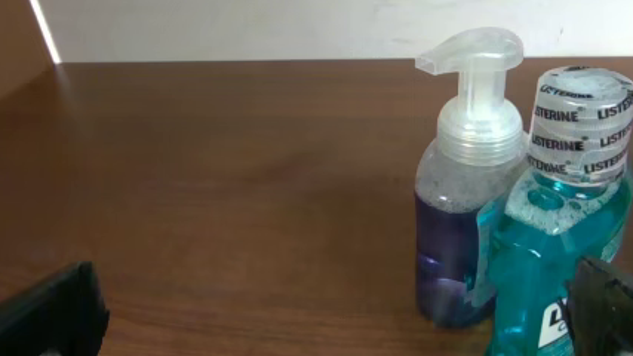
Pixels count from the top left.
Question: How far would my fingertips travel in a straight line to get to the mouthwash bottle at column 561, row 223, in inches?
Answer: 4.0

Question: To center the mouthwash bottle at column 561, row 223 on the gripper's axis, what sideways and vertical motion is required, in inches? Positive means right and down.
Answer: [3.0, 1.3]

